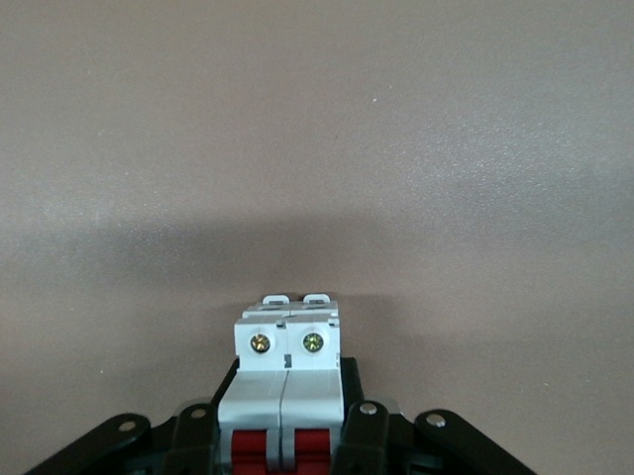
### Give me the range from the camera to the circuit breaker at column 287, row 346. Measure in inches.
5.0 in.

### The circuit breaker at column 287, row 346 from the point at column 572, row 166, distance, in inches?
5.3 in.

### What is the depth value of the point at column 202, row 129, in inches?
6.5 in.

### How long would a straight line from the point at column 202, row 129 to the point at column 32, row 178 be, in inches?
3.3 in.

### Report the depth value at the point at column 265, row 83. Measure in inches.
6.4 in.

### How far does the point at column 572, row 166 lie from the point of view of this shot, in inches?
6.1 in.

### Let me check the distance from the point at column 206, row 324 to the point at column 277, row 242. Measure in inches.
1.9 in.

